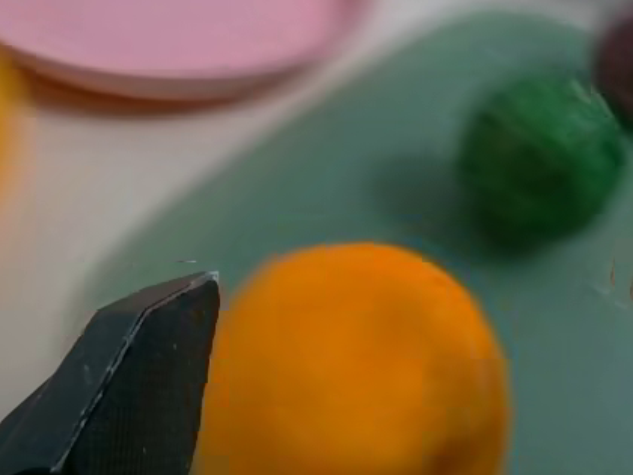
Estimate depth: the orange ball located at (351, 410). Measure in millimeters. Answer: 106 mm
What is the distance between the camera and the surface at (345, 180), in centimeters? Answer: 22.7 cm
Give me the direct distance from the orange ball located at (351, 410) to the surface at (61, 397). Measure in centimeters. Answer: 5.5 cm
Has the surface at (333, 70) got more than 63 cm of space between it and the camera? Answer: nope
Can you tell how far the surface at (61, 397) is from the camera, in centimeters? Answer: 6.5 cm
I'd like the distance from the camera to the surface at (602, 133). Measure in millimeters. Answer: 182 mm
